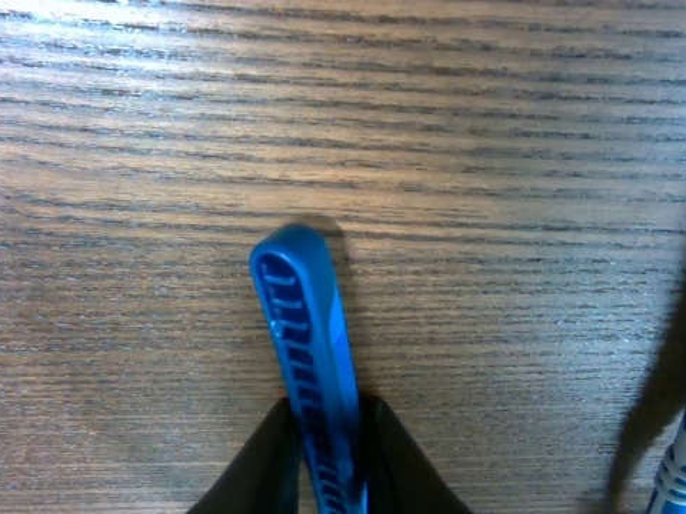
The point at [290, 373] sits 0.082 metres from the camera.
The distance from the camera to the point at [125, 30] comes out to 0.065 metres.
The image puts the point at [646, 90] at a depth of 0.070 metres.
From where the picture was taken, the point at [246, 67] is about 0.067 metres away.
Along the camera's viewing axis, the point at [266, 72] is 0.068 metres out.
The range from the camera to the point at [260, 464] is 0.065 metres.
The image puts the point at [519, 109] at a depth of 0.071 metres.
